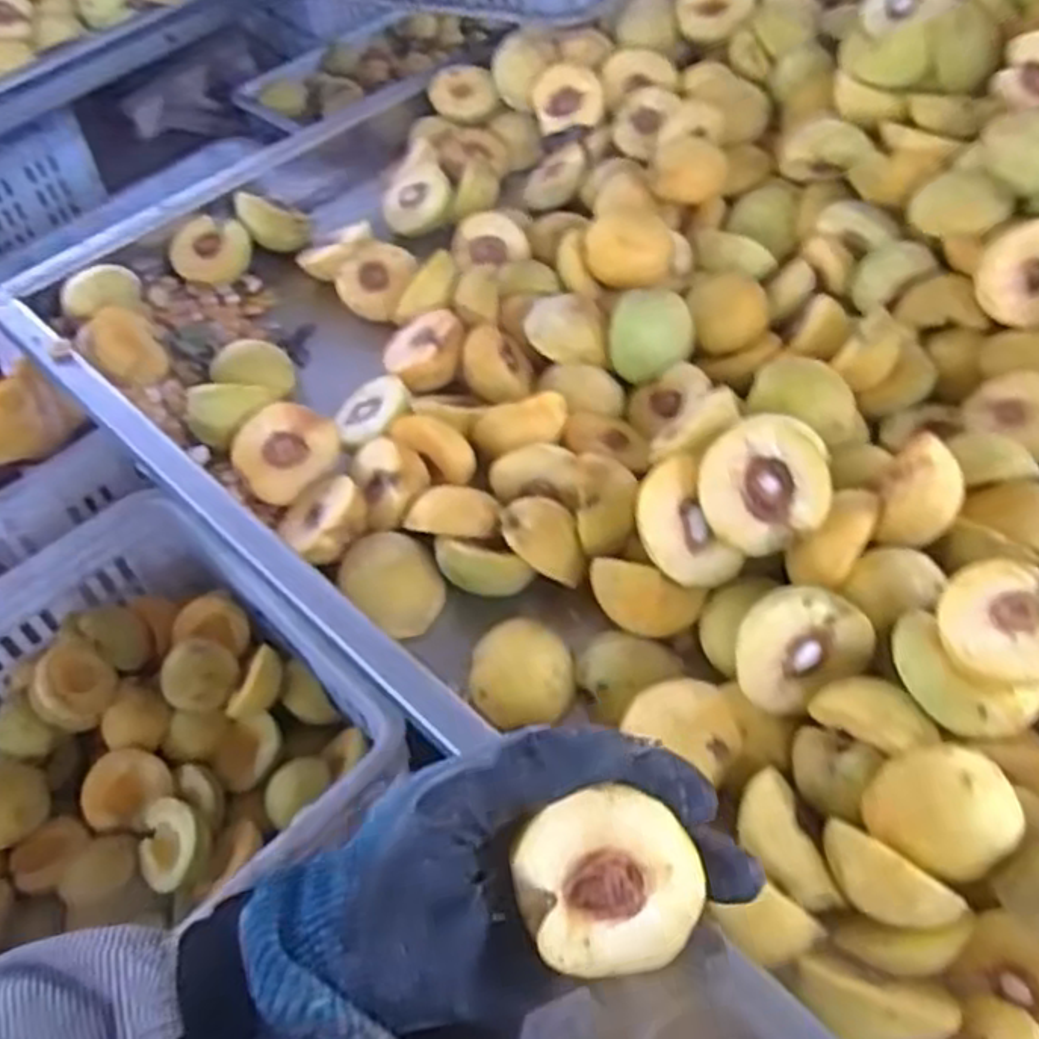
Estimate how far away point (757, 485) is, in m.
0.471
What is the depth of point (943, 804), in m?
0.379
